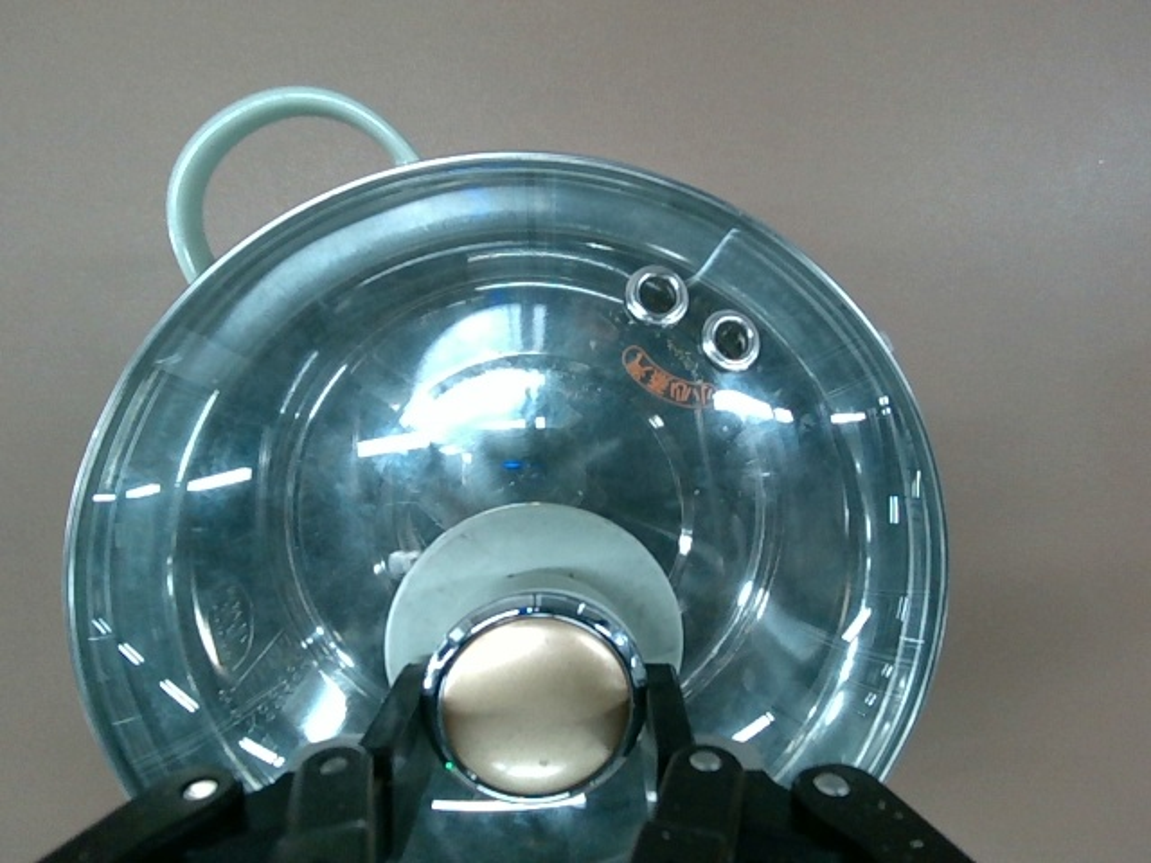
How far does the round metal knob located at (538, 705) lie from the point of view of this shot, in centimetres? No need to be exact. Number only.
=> 14
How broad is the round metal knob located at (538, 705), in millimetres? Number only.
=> 41
